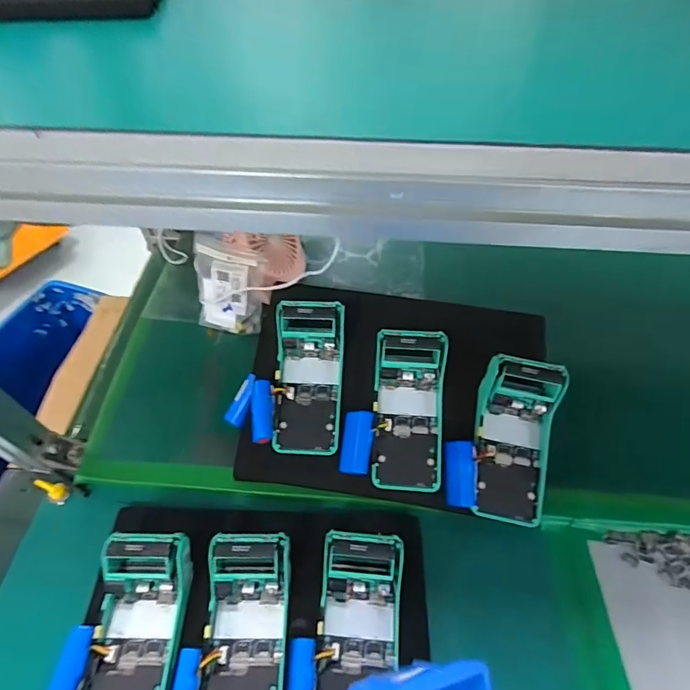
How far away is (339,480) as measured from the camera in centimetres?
48.5

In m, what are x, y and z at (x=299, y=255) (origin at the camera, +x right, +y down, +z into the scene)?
(-0.070, -0.138, 0.681)

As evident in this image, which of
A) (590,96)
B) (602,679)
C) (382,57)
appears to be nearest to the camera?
(602,679)

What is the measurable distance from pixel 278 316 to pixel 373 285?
251mm

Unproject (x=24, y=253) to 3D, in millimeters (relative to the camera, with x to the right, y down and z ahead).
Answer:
(-1176, -336, 1589)

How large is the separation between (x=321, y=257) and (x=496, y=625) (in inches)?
22.40

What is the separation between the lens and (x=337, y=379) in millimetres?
525

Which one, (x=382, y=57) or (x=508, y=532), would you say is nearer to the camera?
(x=508, y=532)

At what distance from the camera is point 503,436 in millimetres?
508

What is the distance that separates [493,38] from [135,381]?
2.788 ft

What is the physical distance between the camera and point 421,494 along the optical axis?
0.47m

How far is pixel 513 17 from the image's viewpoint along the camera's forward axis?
30.90 inches

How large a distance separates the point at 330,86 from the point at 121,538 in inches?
33.25

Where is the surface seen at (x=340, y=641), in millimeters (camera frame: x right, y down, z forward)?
(-4, 284, 418)

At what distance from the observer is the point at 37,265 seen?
168.7 centimetres

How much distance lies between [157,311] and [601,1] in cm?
85.6

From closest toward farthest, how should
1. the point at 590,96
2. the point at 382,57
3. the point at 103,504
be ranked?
the point at 103,504
the point at 590,96
the point at 382,57

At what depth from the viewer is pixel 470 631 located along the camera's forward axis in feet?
1.56

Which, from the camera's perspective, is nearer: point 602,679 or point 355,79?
point 602,679

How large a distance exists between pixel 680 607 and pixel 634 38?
31.16 inches

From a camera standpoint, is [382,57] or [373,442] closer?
[373,442]

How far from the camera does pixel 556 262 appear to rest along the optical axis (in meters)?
0.72

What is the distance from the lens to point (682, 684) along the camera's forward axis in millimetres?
430
